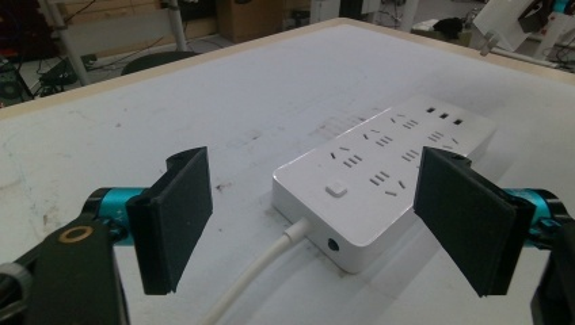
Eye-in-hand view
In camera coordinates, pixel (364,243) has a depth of 17.1 centimeters.
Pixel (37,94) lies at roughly 159.2 centimeters from the camera.
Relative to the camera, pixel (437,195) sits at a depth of 9.5 centimeters.
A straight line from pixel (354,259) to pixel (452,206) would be 10.2 centimeters long.
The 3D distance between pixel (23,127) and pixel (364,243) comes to 35.6 centimeters.
